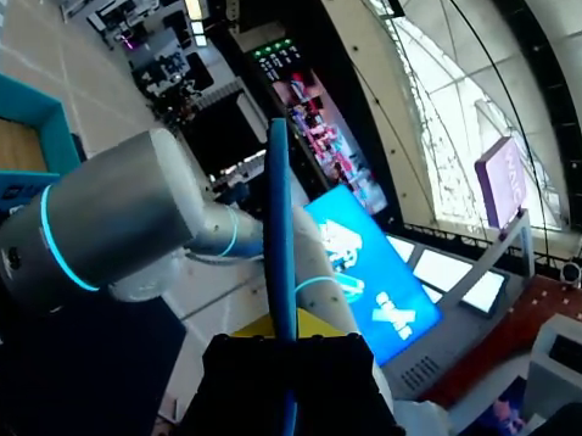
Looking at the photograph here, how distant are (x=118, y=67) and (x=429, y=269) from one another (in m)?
7.18

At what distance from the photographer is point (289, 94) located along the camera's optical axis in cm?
699.9

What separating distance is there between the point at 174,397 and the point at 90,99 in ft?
12.15

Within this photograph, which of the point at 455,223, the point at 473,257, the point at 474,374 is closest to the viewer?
the point at 474,374

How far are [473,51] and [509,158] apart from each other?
4.20m

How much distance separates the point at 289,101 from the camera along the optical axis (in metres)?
7.05

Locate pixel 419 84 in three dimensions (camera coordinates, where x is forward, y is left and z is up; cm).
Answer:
(538.1, -330.8, 340.1)

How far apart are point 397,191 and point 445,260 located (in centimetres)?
378.9

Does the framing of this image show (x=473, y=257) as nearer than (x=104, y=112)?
No

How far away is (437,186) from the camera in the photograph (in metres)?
5.69

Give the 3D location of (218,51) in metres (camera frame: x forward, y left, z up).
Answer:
(6.465, 2.224, 5.060)

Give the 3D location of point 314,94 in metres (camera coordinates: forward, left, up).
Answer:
(7.000, -0.705, 3.656)

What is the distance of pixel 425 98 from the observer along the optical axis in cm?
537.4

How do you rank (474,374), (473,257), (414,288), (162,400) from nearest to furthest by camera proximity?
(162,400) < (414,288) < (474,374) < (473,257)

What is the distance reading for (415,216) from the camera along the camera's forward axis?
251.81 inches

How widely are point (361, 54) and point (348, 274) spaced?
21.062 feet

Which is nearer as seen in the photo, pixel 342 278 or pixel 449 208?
pixel 342 278

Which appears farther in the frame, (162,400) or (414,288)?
(414,288)

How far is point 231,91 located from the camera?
6.99 meters

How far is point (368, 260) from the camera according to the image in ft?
4.63

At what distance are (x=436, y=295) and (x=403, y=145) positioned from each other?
4836mm

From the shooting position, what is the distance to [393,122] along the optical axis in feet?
20.43

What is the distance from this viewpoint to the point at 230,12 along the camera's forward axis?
595.4 cm
